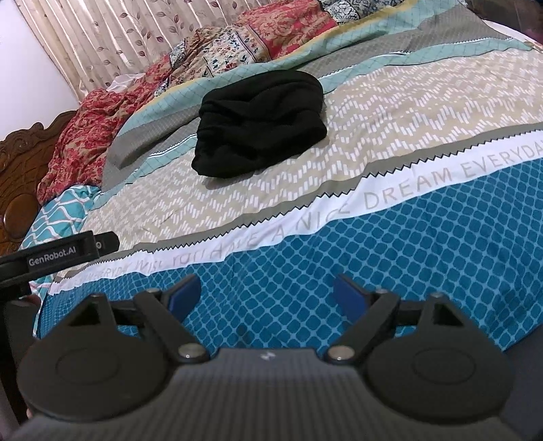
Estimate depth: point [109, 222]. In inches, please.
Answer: 21.1 in.
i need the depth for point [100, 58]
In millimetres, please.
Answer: 1009 mm.
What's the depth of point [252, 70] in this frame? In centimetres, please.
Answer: 59.0 cm.
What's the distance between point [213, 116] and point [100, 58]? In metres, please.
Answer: 1.361 m.
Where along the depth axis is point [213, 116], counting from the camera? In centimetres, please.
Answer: 37.2 cm.
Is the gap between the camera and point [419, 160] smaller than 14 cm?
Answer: No.
